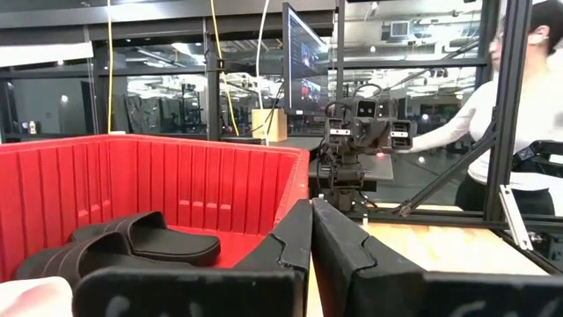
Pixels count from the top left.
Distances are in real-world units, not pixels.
Between the point at (126, 97) and the point at (318, 251), the distance is 5.0 metres.
The depth of the point at (89, 52) is 4.2 metres.
When the point at (252, 47) and the point at (431, 234) are compared by distance to the camera, the closer is the point at (431, 234).
